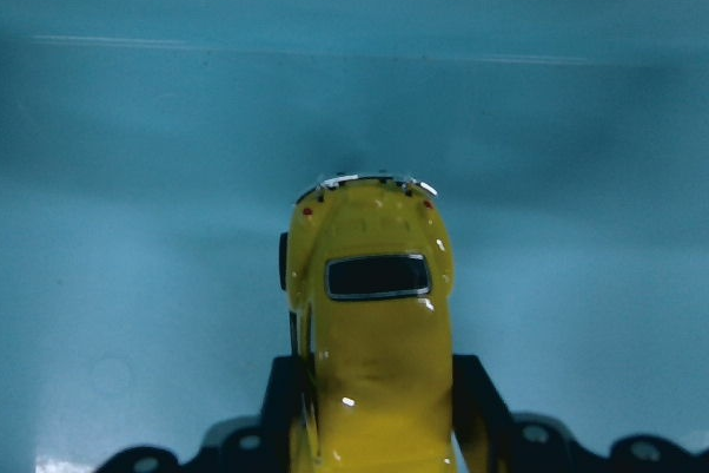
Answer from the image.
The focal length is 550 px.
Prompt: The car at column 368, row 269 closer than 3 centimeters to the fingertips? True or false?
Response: false

